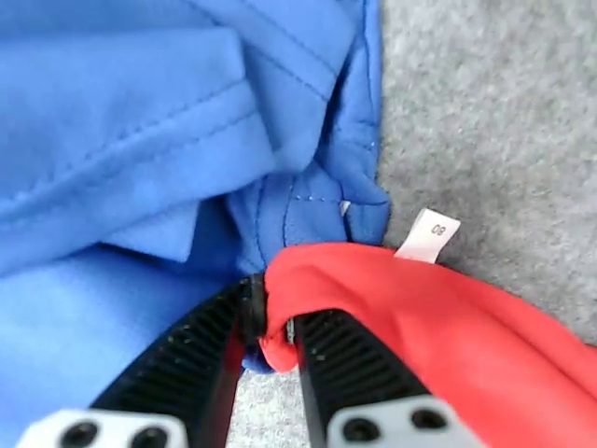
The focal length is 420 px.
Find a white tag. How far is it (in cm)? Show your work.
Position in the image: (432, 231)
Endpoints: (416, 259), (442, 214)
Size in pixels = √((442 - 416)² + (259 - 214)²) = 52 px
Physical size ≈ 1.6 cm
Depth = focal length × physical size / size in pixels = 420 × 1.6 / 52 = 12.9 cm
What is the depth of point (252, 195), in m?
0.110
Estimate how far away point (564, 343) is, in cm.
13.1
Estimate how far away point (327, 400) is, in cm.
8.4
